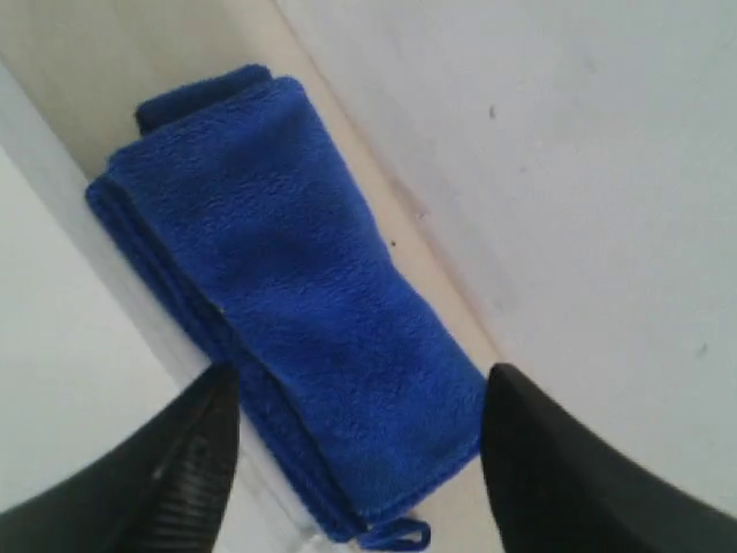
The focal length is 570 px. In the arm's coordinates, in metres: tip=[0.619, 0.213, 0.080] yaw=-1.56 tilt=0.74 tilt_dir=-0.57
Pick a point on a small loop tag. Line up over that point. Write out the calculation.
Small loop tag: pixel (397, 536)
Going straight down, the gripper lands at: (263, 399)
Gap right in the picture ≈ 0.060 m
Gap up in the picture ≈ -0.049 m
Picture right, in the arm's axes = (cos(yaw), sin(yaw)) = (cos(-1.56), sin(-1.56)) = (0.011, -1.000)
Picture up, in the arm's axes = (-sin(yaw), cos(yaw)) = (1.000, 0.011)
Move = gap right × picture right + gap up × picture up = 0.060 × (0.011, -1.000) + (-0.049) × (1.000, 0.011) = (-0.048, -0.061) m
Target = tip + move = (0.619, 0.213) + (-0.048, -0.061) = (0.571, 0.152) m
Distance to move = √((-0.048)² + (-0.061)²) = 0.078 m
Already lined up (within 0.02 m)? 0.078 ≥ 0.02, so no
